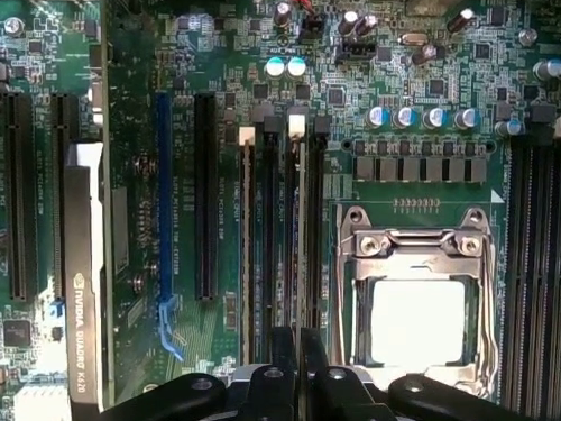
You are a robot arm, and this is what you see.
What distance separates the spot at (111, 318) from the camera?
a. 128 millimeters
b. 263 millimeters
a
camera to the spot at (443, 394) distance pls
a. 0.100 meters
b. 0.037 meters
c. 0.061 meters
a
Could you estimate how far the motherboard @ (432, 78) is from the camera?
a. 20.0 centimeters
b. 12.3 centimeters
a
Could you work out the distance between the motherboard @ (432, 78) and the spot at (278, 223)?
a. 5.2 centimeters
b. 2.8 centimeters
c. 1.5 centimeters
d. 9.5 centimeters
d
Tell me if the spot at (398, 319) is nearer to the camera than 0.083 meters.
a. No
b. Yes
a
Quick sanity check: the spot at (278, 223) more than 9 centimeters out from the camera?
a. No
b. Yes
b
